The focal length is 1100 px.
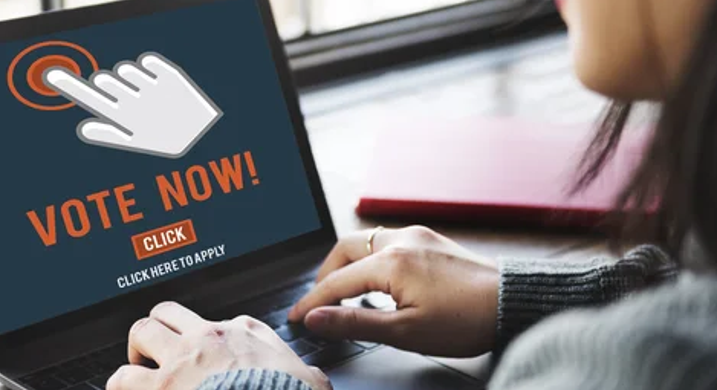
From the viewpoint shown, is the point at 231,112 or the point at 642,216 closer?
the point at 642,216

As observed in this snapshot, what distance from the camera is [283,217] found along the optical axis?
114cm

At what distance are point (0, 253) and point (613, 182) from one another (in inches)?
28.4

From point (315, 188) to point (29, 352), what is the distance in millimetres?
353

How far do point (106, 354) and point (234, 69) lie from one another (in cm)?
33

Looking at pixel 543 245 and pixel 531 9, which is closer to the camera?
pixel 543 245

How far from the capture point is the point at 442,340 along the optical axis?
0.95 meters

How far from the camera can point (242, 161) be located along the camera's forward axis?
3.68 feet

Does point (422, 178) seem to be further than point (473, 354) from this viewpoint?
Yes

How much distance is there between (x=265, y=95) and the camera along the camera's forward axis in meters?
1.15

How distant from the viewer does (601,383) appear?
20.2 inches

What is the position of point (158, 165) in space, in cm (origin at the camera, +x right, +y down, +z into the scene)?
(-19, -3, 106)

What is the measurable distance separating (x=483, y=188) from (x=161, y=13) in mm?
435

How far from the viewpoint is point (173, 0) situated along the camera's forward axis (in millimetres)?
1110

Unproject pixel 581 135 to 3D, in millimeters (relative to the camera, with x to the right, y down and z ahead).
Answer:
(298, -80, 1483)

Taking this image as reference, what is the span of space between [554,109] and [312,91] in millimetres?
396

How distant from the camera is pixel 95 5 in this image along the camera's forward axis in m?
1.06

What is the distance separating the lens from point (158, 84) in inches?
42.8

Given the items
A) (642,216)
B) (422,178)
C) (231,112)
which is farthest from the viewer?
(422,178)

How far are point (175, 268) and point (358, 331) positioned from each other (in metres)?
0.20

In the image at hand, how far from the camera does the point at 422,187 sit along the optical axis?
1.30 m

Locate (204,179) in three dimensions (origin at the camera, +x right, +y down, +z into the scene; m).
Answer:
(-0.15, -0.02, 1.09)

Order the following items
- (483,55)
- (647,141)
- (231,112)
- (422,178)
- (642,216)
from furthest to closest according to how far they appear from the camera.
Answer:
(483,55) > (422,178) > (231,112) > (642,216) > (647,141)
